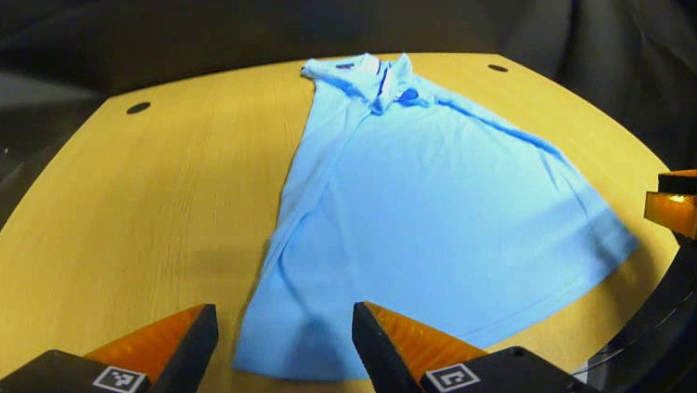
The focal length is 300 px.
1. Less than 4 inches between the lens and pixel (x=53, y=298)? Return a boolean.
False
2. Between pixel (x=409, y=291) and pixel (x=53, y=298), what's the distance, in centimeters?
Straight line: 27.8 centimeters.
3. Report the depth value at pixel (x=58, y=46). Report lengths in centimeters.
Somewhere near 27.8 centimeters.
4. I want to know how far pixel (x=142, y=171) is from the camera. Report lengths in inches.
Looks like 10.5 inches.
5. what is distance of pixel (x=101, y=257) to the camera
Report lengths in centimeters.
Maybe 17.9 centimeters.
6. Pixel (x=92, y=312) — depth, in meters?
Depth: 0.140 meters.
